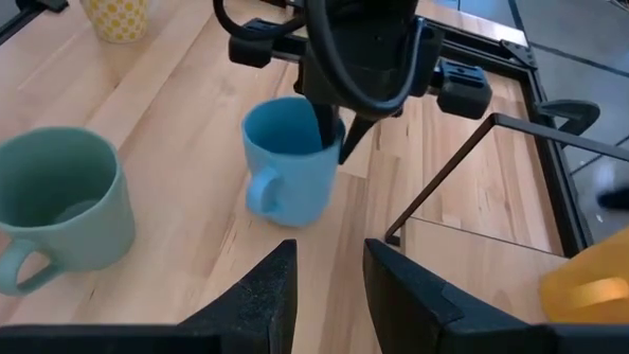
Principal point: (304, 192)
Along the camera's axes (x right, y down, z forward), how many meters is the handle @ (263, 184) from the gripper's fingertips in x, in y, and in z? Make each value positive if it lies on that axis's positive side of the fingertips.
-0.042, -0.025, 0.161
